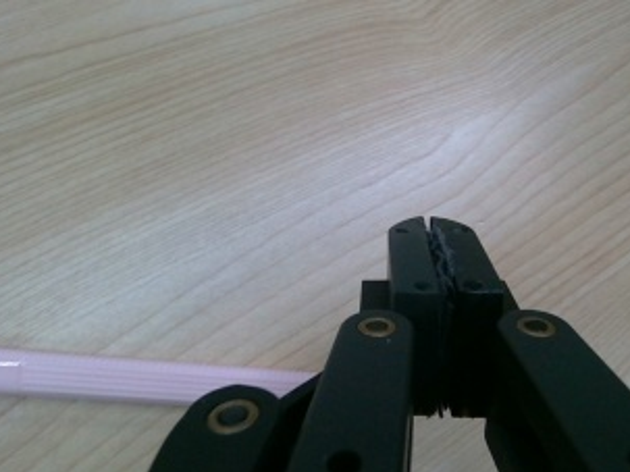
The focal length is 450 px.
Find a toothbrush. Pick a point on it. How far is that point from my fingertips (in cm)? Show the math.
Where the fingertips would meet: pixel (423, 275), depth ≈ 11.2 cm
Toothbrush: pixel (28, 373), depth ≈ 13.1 cm
Ahead = object depth - fingertip depth = 13.1 - 11.2 = 1.9 cm
Right of the fingertips ≈ -11.4 cm
Down from the fingertips ≈ 3.0 cm
Distance = sqrt(ahead^2 + right^2 + down^2) = sqrt(1.9^2 + (-11.4)^2 + 3.0^2) = 11.9 cm
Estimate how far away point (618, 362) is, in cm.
16.6
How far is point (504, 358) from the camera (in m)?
0.07
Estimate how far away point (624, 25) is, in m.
0.20
